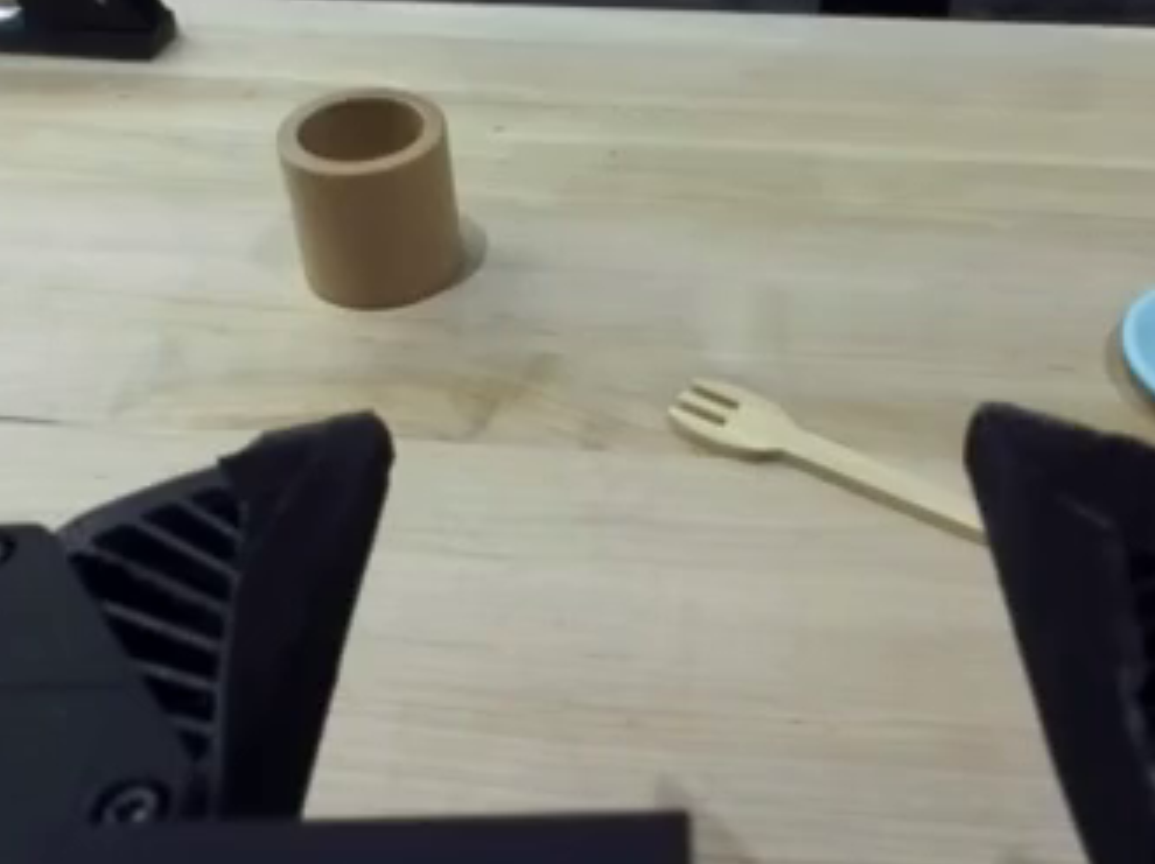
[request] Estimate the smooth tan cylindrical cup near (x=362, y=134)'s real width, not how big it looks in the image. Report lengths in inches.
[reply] 2.2 in.
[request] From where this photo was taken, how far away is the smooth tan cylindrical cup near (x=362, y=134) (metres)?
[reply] 0.465 m.
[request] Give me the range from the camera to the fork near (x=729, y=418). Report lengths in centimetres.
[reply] 41.0 cm.
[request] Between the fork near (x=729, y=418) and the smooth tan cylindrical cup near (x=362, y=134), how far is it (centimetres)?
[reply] 17.4 cm.
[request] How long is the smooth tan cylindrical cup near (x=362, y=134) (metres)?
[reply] 0.078 m.
